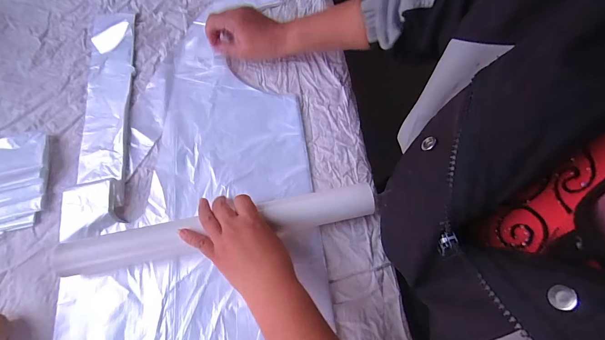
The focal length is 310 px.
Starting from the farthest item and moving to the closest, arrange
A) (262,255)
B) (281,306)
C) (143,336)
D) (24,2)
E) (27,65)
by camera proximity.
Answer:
(24,2) → (27,65) → (143,336) → (262,255) → (281,306)

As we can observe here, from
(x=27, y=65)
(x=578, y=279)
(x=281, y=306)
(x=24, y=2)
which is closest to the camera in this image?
(x=578, y=279)

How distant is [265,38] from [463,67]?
27.6 cm

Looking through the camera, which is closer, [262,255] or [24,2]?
[262,255]

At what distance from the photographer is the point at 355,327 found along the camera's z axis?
0.344m

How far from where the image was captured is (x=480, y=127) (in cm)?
17.6

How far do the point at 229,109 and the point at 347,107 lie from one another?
0.172 metres

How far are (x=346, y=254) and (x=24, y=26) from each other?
637 mm

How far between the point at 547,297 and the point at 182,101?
0.451m

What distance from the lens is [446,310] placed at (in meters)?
0.247

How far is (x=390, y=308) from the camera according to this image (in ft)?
1.164

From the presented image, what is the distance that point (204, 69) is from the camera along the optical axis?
0.470m

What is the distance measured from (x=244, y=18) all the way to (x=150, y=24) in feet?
0.659

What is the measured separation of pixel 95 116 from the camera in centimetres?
45.1

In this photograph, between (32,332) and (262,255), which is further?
(32,332)

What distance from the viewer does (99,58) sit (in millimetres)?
484

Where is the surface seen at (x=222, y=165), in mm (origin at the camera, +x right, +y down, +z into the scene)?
(-108, -6, 417)

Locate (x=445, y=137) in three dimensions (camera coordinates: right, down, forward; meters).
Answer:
(0.096, -0.022, 0.209)

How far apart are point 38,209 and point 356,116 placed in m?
0.438

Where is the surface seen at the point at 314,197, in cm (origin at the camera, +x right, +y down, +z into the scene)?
(1.4, 3.2, 37.1)

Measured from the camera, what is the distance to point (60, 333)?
34.2 centimetres

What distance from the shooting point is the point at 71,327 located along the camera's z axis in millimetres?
345

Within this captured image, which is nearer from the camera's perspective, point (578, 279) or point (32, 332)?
point (578, 279)
